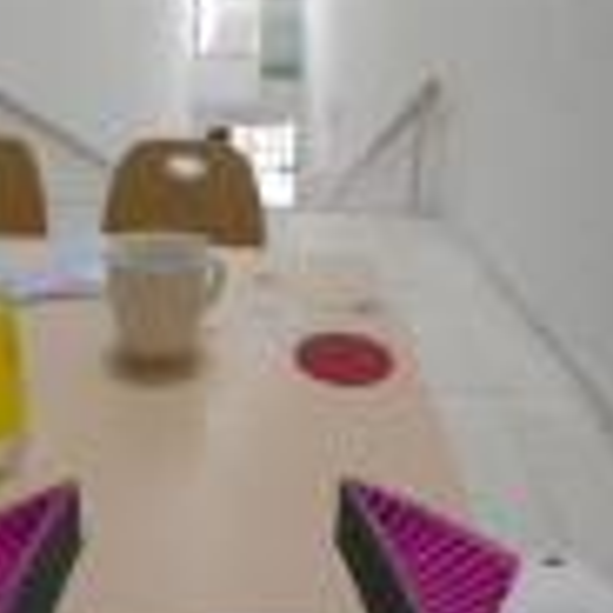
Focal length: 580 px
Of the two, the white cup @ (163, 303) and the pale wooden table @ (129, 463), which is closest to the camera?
the pale wooden table
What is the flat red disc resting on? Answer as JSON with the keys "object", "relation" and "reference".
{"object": "red disc", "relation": "on", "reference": "table"}
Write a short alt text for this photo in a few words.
Gripper facing a table near a stairwell
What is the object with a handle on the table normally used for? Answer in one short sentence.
It is normally used for drinking hot drinks such as coffee or tea.
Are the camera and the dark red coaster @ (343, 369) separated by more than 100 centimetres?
no
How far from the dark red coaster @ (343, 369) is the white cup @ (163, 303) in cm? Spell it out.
seventeen centimetres
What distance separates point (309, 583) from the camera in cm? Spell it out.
twenty-nine centimetres
